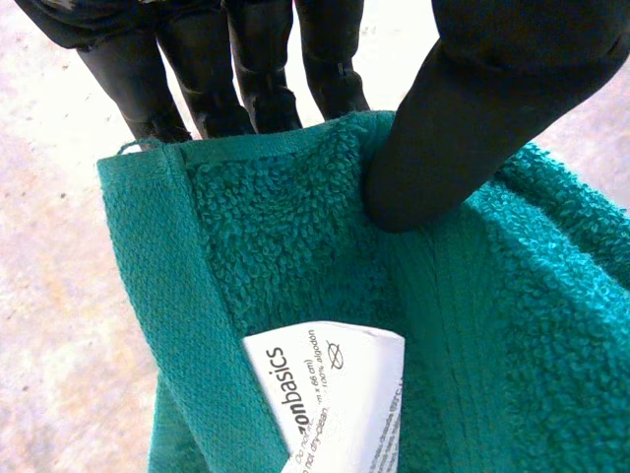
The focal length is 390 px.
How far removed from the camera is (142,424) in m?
0.623

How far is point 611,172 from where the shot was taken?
0.982 metres

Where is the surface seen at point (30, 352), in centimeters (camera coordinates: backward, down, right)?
(-61.3, 18.0, -45.8)

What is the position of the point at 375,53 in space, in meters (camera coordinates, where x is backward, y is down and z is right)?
(-0.864, -0.418, 0.134)

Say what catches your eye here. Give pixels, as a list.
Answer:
- green towel (286, 237)

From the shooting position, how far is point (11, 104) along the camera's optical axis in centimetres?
69.5

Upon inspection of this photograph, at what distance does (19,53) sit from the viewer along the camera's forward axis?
71.9 centimetres

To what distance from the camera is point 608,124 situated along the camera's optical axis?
1023 mm

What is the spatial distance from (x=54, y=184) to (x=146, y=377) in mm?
376

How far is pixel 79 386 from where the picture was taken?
0.616m

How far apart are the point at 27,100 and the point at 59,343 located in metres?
0.447

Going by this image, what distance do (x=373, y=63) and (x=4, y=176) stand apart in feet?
2.471

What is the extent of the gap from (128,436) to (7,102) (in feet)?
2.050

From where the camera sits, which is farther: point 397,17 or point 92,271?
point 397,17

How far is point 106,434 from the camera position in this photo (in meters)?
0.609

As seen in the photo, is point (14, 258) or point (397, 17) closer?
point (14, 258)

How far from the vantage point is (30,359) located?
2.002 feet

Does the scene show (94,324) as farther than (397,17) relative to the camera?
No
